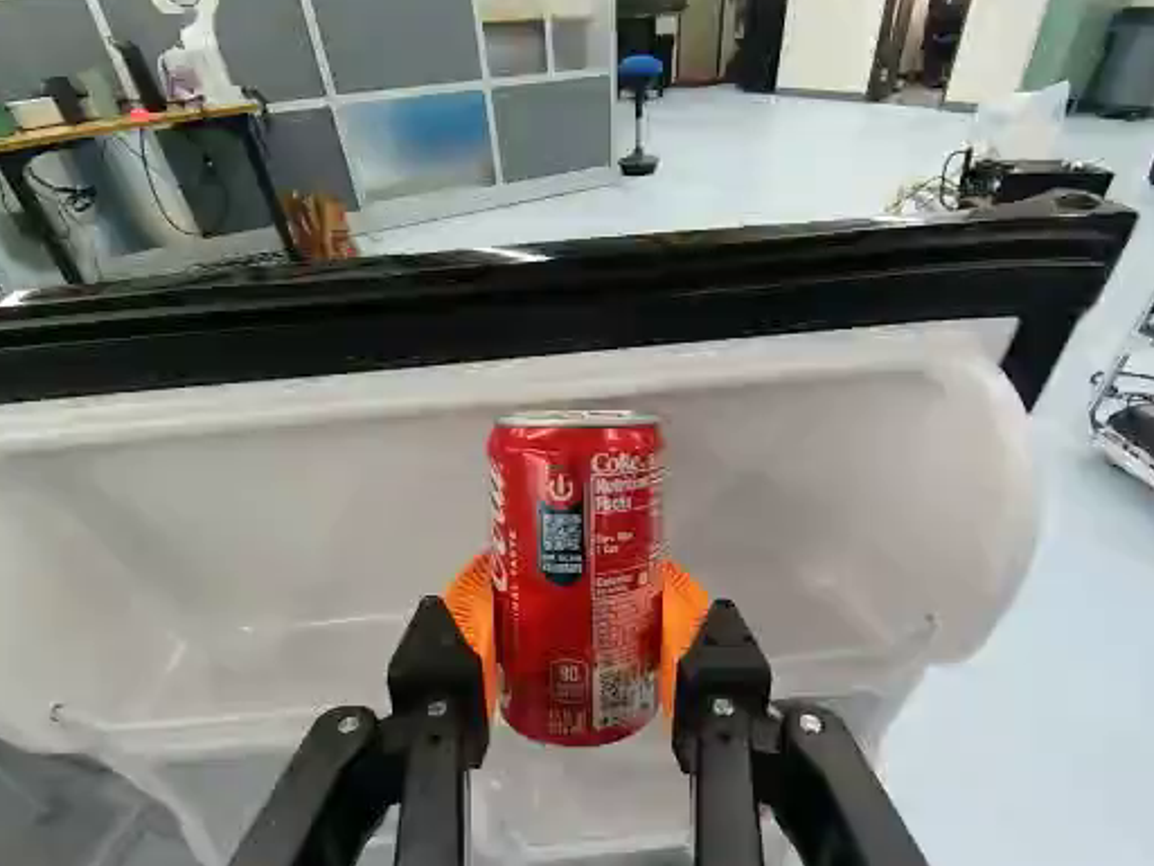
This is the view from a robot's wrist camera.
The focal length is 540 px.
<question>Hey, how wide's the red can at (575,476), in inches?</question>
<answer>approx. 2.0in</answer>
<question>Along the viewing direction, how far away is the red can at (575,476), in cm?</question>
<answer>approx. 15.5cm</answer>
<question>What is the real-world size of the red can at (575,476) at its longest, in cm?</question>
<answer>approx. 10.3cm</answer>
